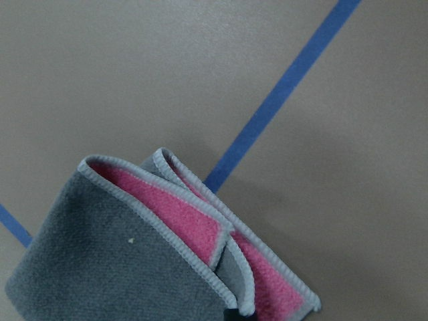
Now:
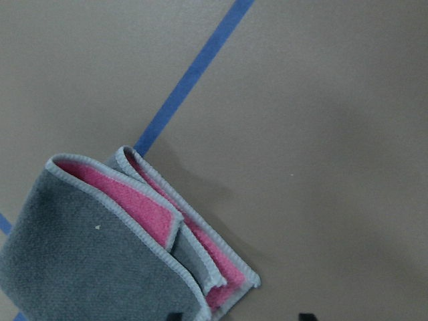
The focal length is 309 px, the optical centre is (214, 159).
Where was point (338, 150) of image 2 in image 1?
out of view
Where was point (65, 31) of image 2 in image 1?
[127, 45]
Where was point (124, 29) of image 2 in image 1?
[198, 41]
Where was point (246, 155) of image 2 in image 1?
[351, 180]
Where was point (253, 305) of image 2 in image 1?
out of view
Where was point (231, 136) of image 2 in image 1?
[332, 158]
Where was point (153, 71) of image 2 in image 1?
[233, 85]
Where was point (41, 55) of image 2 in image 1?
[99, 71]
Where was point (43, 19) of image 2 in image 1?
[102, 31]
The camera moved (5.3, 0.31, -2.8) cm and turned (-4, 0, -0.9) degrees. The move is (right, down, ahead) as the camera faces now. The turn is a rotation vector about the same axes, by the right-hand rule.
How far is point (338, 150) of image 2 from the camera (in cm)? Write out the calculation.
Same point in image 1: out of view, so can't triangulate
Depth by eye ≈ 17.9 cm
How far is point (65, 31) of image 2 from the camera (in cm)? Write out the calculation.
Same point in image 1: (127, 45)
Lens distortion: small
With the camera's turn undone = (127, 45) rotated by (4, 0, 0.9) degrees = (126, 18)
Shift in x = 126 - 65 = 61 px
Pixels from centre = 126 - 214 = -88 px
Depth = (focal length * move right - pixels from centre * move ahead) / shift = (309 * 5.3 - (-88) * (-2.8)) / 61 = (1637.7 - 246.4) / 61 = 1391.3 / 61 = 22.8 cm
